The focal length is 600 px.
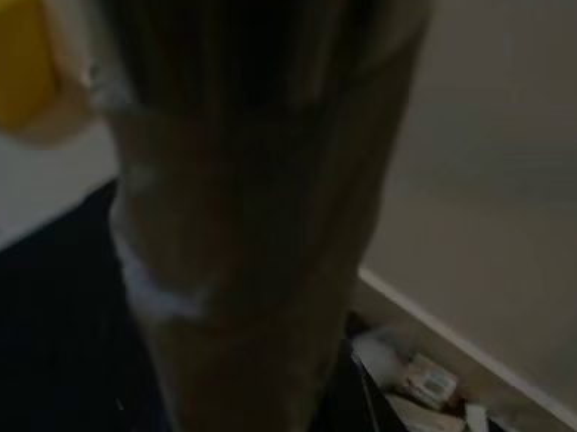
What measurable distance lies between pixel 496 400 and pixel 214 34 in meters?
0.860

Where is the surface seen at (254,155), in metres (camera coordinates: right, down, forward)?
(-0.003, -0.005, 0.049)

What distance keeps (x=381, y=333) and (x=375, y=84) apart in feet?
2.767

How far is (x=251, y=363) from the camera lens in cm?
5.7

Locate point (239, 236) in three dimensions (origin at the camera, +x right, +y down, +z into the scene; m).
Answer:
(-0.004, 0.002, 0.052)

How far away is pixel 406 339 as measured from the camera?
2.858ft

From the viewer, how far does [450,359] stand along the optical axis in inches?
33.10

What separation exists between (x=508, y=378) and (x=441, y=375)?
3.54 inches

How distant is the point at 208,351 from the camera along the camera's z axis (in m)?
0.056

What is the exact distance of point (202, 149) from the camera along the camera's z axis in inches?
1.91

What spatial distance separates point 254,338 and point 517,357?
2.575 feet

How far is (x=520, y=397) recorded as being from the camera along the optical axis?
78.6cm

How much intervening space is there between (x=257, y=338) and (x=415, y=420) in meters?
0.801

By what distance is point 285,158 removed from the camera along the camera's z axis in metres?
0.050

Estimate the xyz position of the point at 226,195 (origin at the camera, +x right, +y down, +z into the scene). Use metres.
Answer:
(-0.005, -0.002, 0.050)

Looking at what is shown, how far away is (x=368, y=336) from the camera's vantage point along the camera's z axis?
0.863 meters

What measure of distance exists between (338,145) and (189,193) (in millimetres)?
13

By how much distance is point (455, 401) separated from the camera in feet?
2.763
